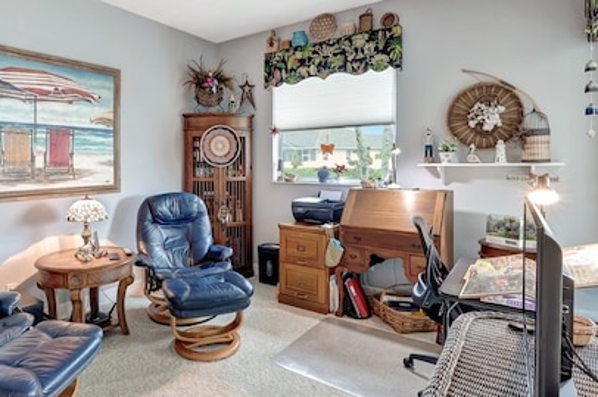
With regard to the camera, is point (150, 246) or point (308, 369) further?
point (150, 246)

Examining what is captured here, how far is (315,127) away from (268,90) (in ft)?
2.30

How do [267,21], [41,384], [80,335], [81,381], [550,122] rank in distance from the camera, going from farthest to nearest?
[267,21]
[550,122]
[81,381]
[80,335]
[41,384]

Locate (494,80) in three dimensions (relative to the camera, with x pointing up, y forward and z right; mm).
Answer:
(952, 3257, 1489)

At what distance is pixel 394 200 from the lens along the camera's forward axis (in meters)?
3.35

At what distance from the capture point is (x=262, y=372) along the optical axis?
2.48 meters

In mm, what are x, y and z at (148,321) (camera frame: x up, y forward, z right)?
(-1028, 3094, -1286)

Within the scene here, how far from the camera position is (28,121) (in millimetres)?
2651

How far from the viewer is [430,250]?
245cm

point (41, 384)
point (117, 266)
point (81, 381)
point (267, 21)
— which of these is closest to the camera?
point (41, 384)

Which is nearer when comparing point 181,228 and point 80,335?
point 80,335

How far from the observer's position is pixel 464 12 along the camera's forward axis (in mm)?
3310

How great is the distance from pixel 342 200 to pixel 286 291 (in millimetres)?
1007

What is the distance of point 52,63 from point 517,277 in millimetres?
3416

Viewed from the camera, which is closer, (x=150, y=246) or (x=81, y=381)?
(x=81, y=381)

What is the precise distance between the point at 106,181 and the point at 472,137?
10.4 feet

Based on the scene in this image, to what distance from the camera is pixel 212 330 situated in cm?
283

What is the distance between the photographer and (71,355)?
1687 millimetres

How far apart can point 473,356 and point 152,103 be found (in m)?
3.49

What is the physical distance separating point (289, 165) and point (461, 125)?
1720 millimetres

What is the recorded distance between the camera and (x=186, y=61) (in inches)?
159

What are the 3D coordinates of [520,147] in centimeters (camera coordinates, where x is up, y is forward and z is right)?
(41, 324, 164)

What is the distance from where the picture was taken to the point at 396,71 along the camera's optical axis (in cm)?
361
